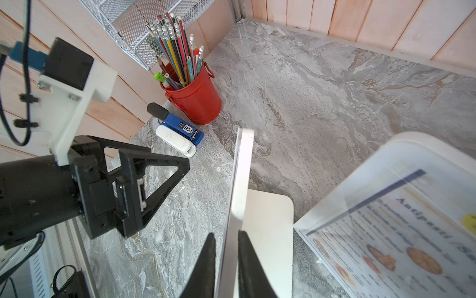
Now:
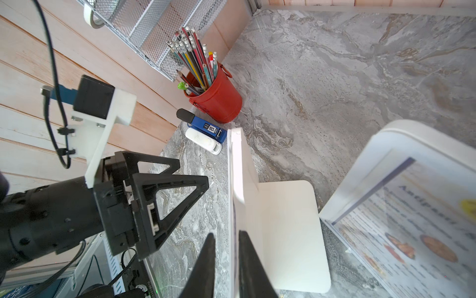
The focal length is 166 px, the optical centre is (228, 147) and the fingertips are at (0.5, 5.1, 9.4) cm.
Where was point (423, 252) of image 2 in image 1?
[405, 264]
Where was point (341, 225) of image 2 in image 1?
[317, 236]
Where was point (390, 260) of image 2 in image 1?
[365, 271]
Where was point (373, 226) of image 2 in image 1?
[355, 238]
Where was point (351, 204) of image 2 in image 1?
[335, 215]
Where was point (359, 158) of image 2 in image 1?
[359, 168]
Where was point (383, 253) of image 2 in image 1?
[358, 264]
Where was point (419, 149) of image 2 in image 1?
[433, 161]
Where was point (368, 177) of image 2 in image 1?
[363, 188]
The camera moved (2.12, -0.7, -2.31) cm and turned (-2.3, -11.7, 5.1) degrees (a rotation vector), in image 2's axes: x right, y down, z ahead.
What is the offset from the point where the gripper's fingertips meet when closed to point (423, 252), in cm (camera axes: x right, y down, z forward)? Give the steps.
Match in image 1: (405, 264)
Lens distortion: small
With the camera's turn undone = (405, 264) rotated by (2.3, 11.7, -5.1) degrees = (505, 266)
Shift in x = 505 − 423 = 82 px
Pixels from centre = 505 − 228 = 277 px
Depth = (focal length × move right − pixels from centre × move ahead) ÷ shift = (166 × 2.12 − 277 × (-2.31)) ÷ 82 = (351.92 − (-639.87)) ÷ 82 = 991.79 ÷ 82 = 12.1 cm
Right of the camera ≈ 14.2 cm
Down from the camera ≈ 7.2 cm
From the fingertips = (right, down, depth) − fingertips = (14.2, 7.2, 12.1) − (0.5, 5.1, 9.4) = (13.7, 2.1, 2.7) cm
If I closed now, would that point be between the fingertips? no
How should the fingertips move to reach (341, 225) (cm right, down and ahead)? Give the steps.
Match in image 1: (317, 236)
Lens distortion: small
With the camera's turn undone = (317, 236) rotated by (2.3, 11.7, -5.1) degrees = (373, 229)
Shift in x = 373 − 341 = 32 px
Pixels from centre = 373 − 228 = 145 px
Depth = (focal length × move right − pixels from centre × move ahead) ÷ shift = (166 × 2.12 − 145 × (-2.31)) ÷ 32 = (351.92 − (-334.95)) ÷ 32 = 686.87 ÷ 32 = 21.5 cm
Right of the camera ≈ 14.7 cm
Down from the camera ≈ 9.5 cm
From the fingertips = (right, down, depth) − fingertips = (14.7, 9.5, 21.5) − (0.5, 5.1, 9.4) = (14.2, 4.4, 12.1) cm
If I closed now, would that point be between the fingertips? no
